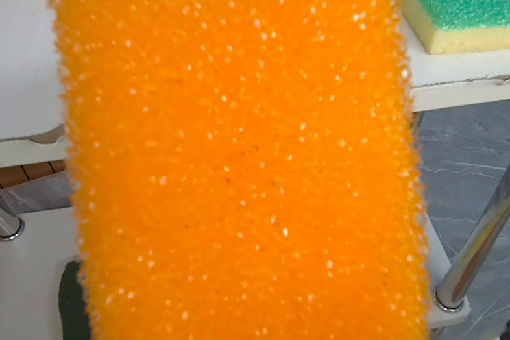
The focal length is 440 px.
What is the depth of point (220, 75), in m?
0.082
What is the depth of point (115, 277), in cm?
8.0
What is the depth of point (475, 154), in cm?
67.2
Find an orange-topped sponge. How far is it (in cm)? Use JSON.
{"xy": [242, 158], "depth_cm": 8.2}
